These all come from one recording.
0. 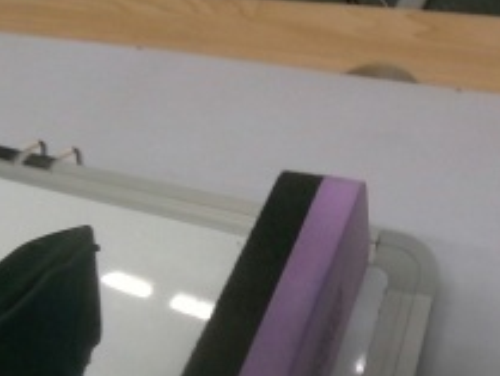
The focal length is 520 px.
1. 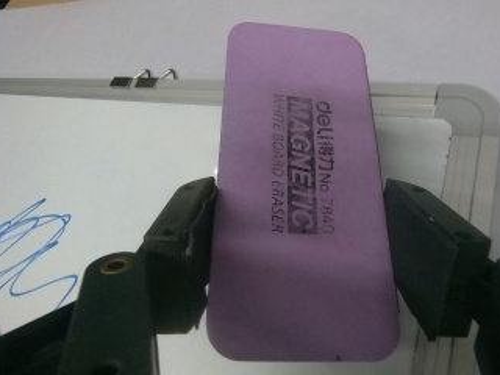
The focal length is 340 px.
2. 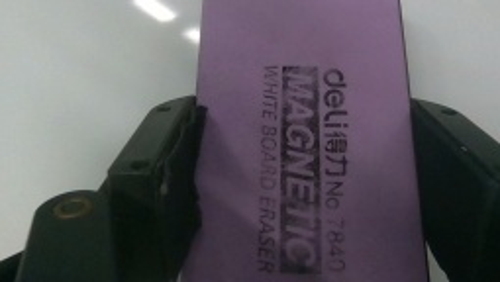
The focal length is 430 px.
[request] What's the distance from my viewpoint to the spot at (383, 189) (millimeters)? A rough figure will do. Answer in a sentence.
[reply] The z-distance from the camera to the spot at (383, 189) is 81 mm.
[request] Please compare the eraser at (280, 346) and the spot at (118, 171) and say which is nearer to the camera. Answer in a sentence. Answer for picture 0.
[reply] Looking at the eraser at (280, 346) and the spot at (118, 171), the camera sits closer to the eraser at (280, 346).
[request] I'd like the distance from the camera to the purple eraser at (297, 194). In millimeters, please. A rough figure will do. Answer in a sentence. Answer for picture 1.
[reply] The purple eraser at (297, 194) appears at a camera distance of 93 mm.
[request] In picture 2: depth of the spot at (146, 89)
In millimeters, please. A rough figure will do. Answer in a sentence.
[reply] The range from the camera to the spot at (146, 89) is 131 mm.
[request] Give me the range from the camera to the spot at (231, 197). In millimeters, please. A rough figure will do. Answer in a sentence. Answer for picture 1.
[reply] Looking through the camera, the spot at (231, 197) is about 93 mm away.
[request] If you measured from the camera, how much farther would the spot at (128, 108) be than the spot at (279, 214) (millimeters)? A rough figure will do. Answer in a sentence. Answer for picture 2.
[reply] The front-to-back separation from the spot at (279, 214) back to the spot at (128, 108) is 48 mm.
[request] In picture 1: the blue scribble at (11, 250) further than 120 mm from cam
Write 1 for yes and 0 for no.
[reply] 1
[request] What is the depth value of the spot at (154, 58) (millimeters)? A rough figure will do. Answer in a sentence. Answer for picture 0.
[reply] From the lens, the spot at (154, 58) is about 340 mm away.
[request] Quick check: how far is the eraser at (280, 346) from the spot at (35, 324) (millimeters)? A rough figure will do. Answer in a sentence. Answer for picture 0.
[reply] In the real scene, the eraser at (280, 346) and the spot at (35, 324) are separated by 79 mm, point to point.
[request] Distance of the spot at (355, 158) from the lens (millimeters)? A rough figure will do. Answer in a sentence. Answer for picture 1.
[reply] The estimated depth of the spot at (355, 158) from the camera is 97 mm.
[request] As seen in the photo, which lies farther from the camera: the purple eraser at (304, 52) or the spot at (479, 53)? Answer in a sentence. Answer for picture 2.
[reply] For the purple eraser at (304, 52) versus the spot at (479, 53), the deeper object is the spot at (479, 53).
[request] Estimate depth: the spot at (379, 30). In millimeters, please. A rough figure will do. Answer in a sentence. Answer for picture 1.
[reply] The spot at (379, 30) appears at a camera distance of 187 mm.
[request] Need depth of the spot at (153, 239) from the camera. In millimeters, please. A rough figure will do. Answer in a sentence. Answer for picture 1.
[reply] The photo places the spot at (153, 239) at a depth of 70 mm.
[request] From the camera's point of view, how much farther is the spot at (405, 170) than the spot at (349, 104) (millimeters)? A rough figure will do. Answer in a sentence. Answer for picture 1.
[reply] The range offset of the spot at (405, 170) beyond the spot at (349, 104) is 31 mm.
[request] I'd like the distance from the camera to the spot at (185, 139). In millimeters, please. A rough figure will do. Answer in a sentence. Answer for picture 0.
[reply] In camera coordinates, the spot at (185, 139) has a depth of 282 mm.
